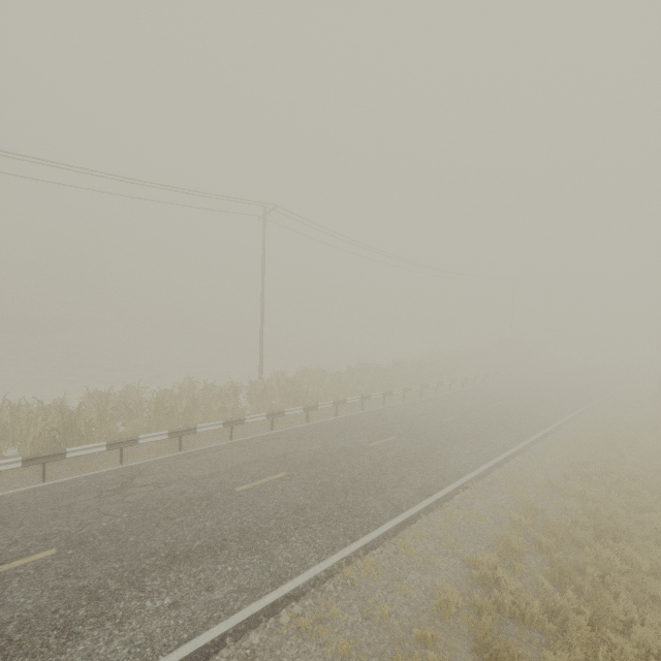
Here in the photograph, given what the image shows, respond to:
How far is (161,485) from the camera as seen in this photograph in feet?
32.0

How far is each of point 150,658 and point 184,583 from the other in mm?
1353

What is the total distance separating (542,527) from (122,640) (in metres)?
10.3

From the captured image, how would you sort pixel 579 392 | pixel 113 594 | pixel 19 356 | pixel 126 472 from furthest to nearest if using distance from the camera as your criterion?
pixel 19 356, pixel 579 392, pixel 126 472, pixel 113 594

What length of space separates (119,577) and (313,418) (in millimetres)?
11405

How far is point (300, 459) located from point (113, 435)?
307 inches

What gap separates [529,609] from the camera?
6500mm

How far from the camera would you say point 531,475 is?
12.6 metres

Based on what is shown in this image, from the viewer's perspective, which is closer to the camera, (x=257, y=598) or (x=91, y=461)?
(x=257, y=598)

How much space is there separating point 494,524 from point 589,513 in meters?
2.75

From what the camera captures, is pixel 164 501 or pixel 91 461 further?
pixel 91 461

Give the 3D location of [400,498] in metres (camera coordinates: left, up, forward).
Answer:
(-2.12, -5.11, 10.05)

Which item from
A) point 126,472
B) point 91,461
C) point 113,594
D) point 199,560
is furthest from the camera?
point 91,461

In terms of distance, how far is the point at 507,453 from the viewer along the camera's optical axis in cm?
1407

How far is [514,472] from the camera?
41.7 ft

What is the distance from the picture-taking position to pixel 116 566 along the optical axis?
22.1ft

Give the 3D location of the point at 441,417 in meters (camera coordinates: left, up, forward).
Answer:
(-6.07, -4.77, 18.08)

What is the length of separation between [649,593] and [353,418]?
37.9 feet

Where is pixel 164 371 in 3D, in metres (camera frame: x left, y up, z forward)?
(14.78, -3.64, 29.47)

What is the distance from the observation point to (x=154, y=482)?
991 cm

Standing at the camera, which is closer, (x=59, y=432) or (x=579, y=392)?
(x=59, y=432)
